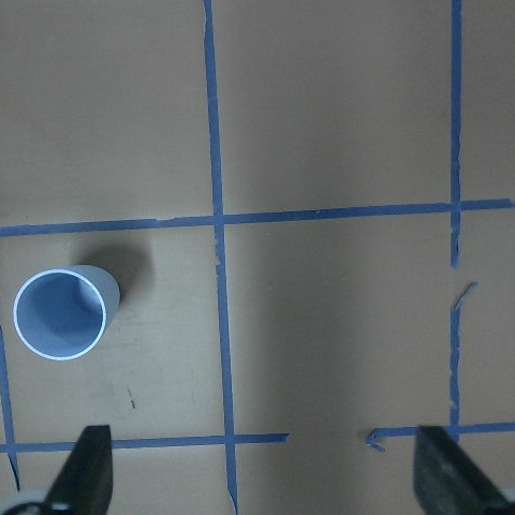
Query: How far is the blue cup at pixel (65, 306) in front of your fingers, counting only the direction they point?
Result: About 0.324 m
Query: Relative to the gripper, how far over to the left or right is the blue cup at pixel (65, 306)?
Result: 0.164 m left
